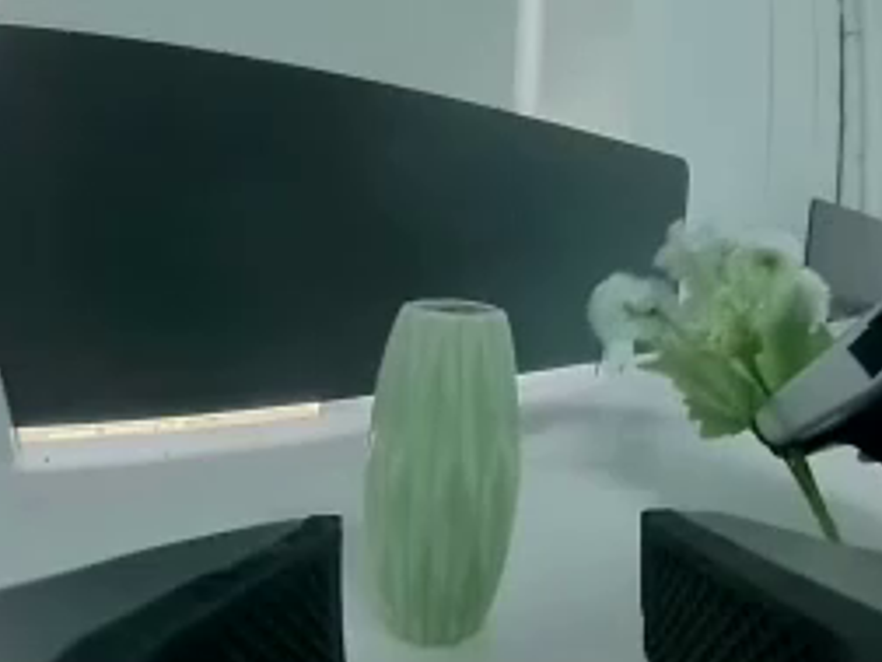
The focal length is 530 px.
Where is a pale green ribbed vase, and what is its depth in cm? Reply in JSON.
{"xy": [446, 401], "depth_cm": 16.4}
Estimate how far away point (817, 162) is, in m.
1.18
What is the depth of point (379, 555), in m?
0.17
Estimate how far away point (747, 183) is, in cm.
91.2
